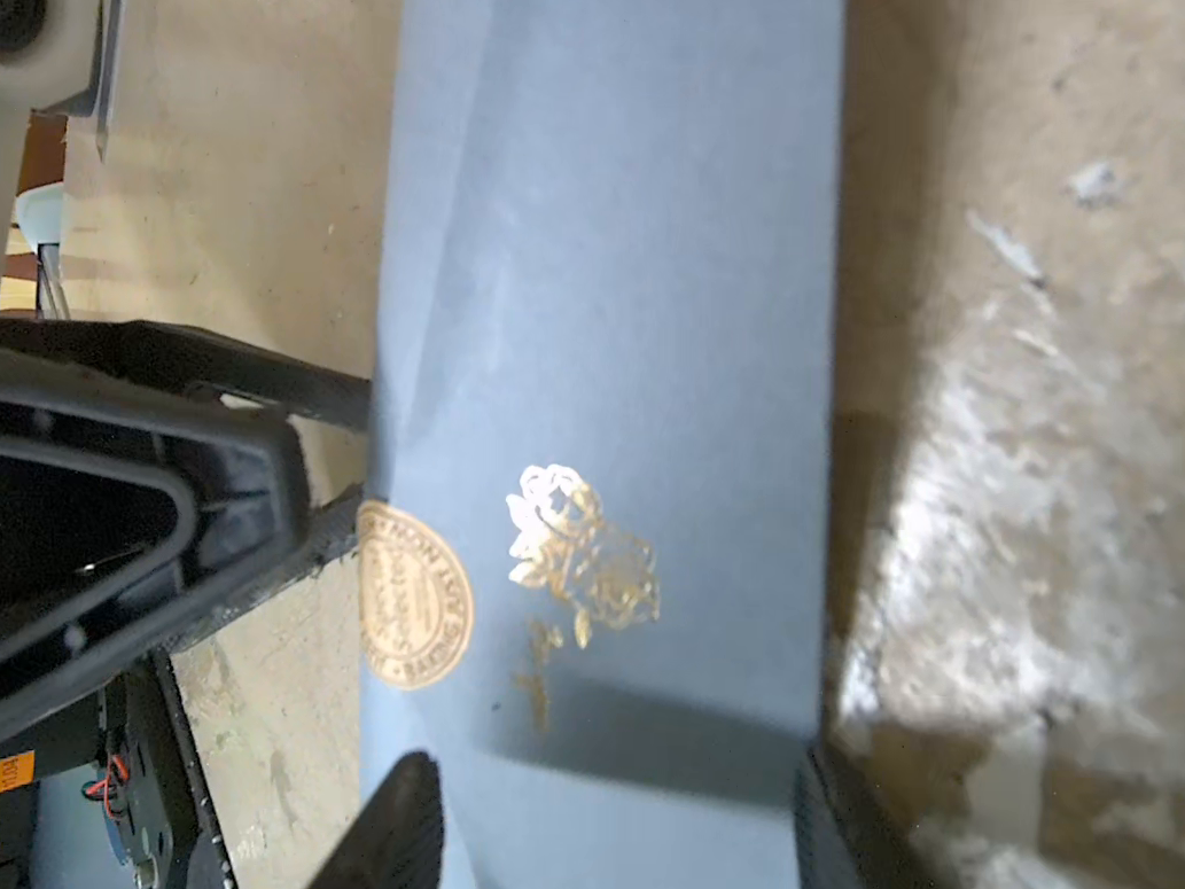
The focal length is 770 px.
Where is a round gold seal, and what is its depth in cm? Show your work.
Location: (413, 597)
Edge pixels: (415, 519), (418, 688)
Span in the image = sqrt((418 - 415)**2 + (688 - 519)**2) = 169 px
Actual span ~ 2.4 cm
Depth = focal length * actual span / span in the image = 770 * 2.4 / 169 = 10.9 cm
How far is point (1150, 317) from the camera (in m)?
0.071
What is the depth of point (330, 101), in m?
0.196
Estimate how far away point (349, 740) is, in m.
0.201
